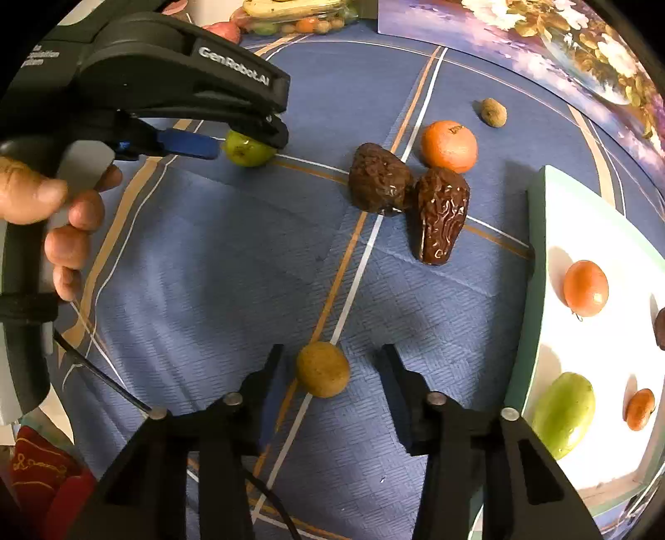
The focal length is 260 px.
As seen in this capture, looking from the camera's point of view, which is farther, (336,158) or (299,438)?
(336,158)

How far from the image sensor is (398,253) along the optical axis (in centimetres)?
13.6

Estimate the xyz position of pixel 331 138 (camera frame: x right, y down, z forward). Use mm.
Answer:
(0, -107, 163)

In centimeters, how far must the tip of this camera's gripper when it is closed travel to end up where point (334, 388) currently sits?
2.4

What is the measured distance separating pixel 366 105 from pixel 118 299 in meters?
0.257

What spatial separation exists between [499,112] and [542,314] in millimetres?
164

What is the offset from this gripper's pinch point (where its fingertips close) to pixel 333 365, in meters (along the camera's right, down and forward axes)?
(0.000, -0.001, -0.020)

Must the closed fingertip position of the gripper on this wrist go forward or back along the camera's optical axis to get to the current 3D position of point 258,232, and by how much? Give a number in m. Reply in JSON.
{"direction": "forward", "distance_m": 0.020}

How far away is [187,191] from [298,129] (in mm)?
100

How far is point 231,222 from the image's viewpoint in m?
0.154

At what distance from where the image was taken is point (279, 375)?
9.5cm

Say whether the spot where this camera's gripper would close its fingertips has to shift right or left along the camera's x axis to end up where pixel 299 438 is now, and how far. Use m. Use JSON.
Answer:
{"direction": "left", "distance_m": 0.018}

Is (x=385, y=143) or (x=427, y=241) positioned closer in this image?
(x=427, y=241)

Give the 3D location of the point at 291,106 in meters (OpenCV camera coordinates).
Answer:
(-0.034, -0.155, 0.180)

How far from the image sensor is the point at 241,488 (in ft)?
0.139

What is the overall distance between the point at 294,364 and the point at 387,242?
0.083 metres

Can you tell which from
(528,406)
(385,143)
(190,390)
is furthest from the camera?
(385,143)

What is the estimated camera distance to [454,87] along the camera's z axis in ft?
0.549

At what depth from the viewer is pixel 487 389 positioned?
110 millimetres

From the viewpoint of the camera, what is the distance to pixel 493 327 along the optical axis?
118 mm

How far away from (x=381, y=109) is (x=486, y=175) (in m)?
0.097

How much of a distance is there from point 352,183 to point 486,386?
131 mm

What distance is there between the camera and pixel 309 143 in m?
0.164

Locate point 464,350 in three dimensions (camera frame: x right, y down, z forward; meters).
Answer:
(0.070, 0.034, 0.118)

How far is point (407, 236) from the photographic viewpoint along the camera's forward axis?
13.8 centimetres

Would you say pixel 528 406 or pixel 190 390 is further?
pixel 190 390

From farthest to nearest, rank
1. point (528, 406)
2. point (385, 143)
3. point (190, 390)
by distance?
1. point (385, 143)
2. point (190, 390)
3. point (528, 406)
